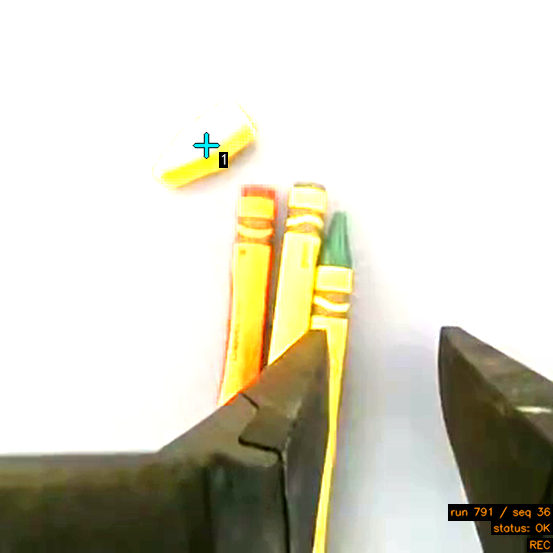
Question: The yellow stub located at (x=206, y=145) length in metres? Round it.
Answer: approx. 0.03 meters

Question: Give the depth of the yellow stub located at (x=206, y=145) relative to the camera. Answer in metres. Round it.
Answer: approx. 0.12 meters

